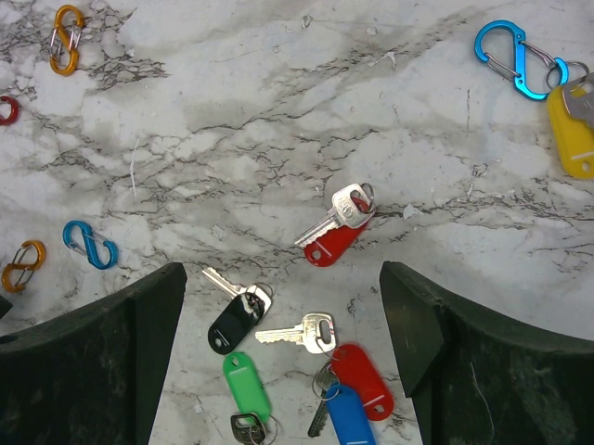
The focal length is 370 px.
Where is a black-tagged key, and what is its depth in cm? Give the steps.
Position in the image: (244, 312)
Opposite edges: (222, 312), (247, 333)
Span in pixels = √((247 − 222)² + (333 − 312)²) = 33 px
Real span ≈ 2.2 cm
Distance from the camera = focal length × real span / span in pixels = 370 × 2.2 / 33 = 24.7 cm
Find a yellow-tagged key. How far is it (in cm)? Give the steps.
Position in the image: (574, 136)
Opposite edges: (570, 82), (570, 174)
Span in pixels = 174 − 82 = 92 px
Real span ≈ 4.6 cm
Distance from the camera = focal length × real span / span in pixels = 370 × 4.6 / 92 = 18.5 cm
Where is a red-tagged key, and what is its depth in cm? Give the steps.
Position in the image: (355, 371)
Opposite edges: (339, 347), (386, 417)
Span in pixels = √((386 − 339)² + (417 − 347)²) = 84 px
Real span ≈ 4.8 cm
Distance from the camera = focal length × real span / span in pixels = 370 × 4.8 / 84 = 21.1 cm
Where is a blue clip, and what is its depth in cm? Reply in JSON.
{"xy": [89, 238], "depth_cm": 27.0}
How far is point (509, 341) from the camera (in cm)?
6.7
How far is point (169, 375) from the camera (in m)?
0.26
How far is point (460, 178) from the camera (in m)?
0.20
